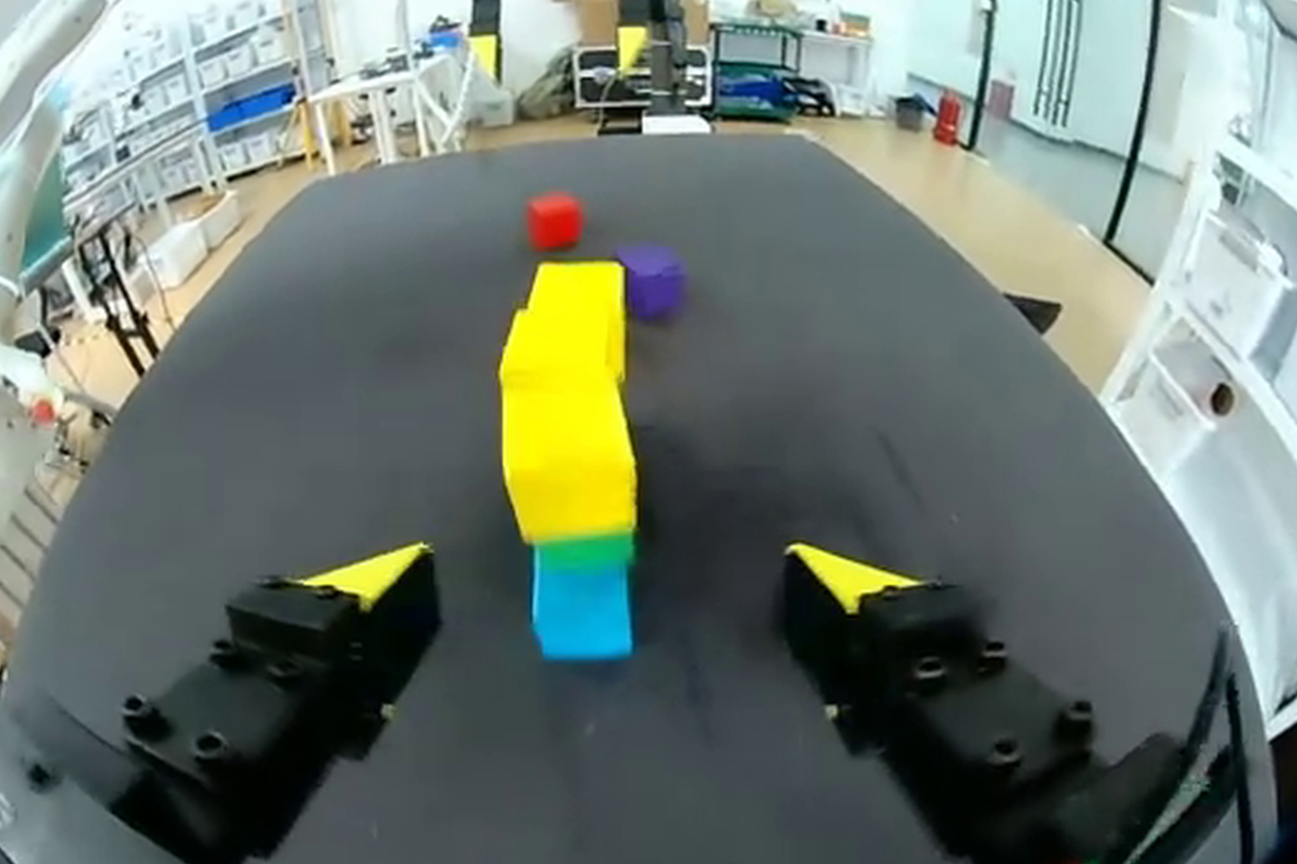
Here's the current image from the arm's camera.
**Question:** Does the yellow cube at [566, 436] measure wider than 2 in across?
**Answer:** No

**Question:** Guess how far the red cube at [553, 212] is from the lens. [inches] Roughly is fine. Leave out the unit.
**Answer:** 15

**Question:** Tell which is farther away: the purple cube at [653, 272] or the yellow cube at [566, 436].
**Answer:** purple cube

**Question:** Report the depth value at the green cube at [608, 549]. [inches] Roughly is fine. Leave out the unit.
**Answer:** 6

